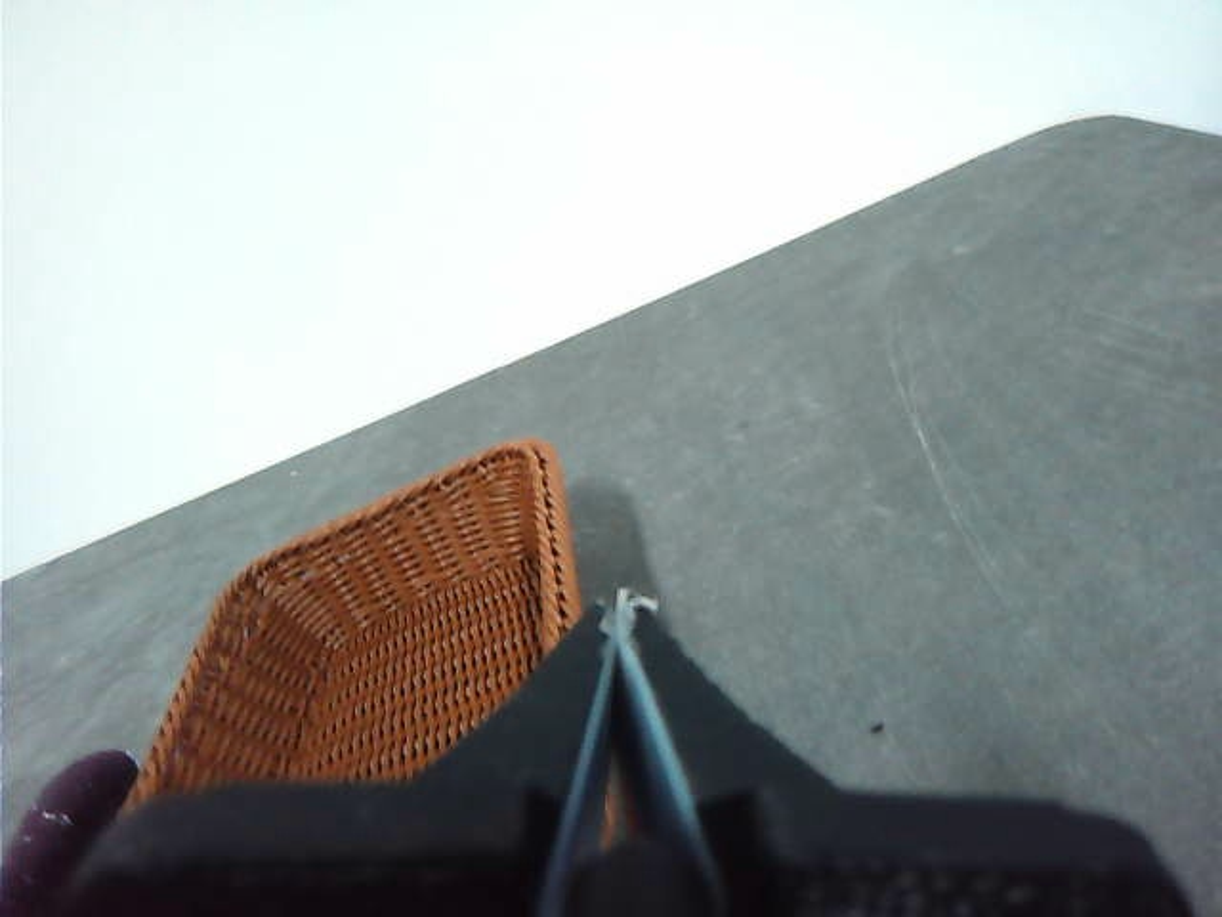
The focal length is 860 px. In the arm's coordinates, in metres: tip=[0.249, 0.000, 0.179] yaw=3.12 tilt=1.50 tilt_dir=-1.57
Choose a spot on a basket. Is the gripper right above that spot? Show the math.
Basket: at (380, 633)
Going straight down, the gripper lands: below the picture
Gap right in the picture ~ -0.192 m
Gap up in the picture ~ 0.263 m
Picture right, in the arm's axes = (cos(yaw), sin(yaw)) = (cos(3.12), sin(3.12)) = (-1.000, 0.022)
Picture up, in the arm's axes = (-sin(yaw), cos(yaw)) = (-0.022, -1.000)
Move = gap right * picture right + gap up * picture up = -0.192 * (-1.000, 0.022) + 0.263 * (-0.022, -1.000) = (0.186, -0.267) m
Target = tip + move = (0.249, 0.000) + (0.186, -0.267) = (0.435, -0.267) m
Length of the move = sqrt(0.186**2 + (-0.267)**2) = 0.325 m
Lined up (within 0.02 m)? 0.325 >= 0.02, so no
